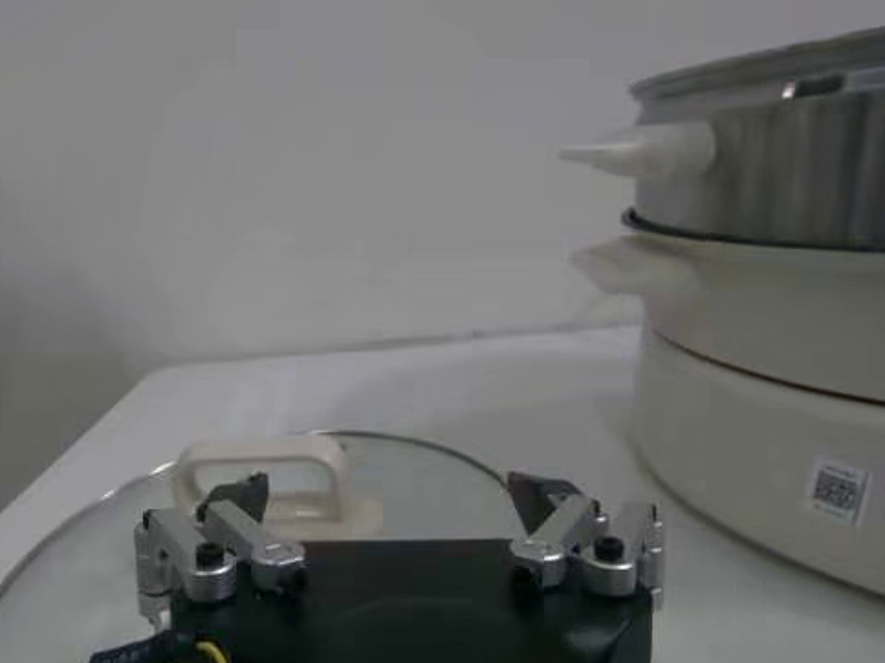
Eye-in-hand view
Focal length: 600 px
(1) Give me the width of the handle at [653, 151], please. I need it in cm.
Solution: 2.4cm
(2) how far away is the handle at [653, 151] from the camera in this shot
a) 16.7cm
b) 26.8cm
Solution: b) 26.8cm
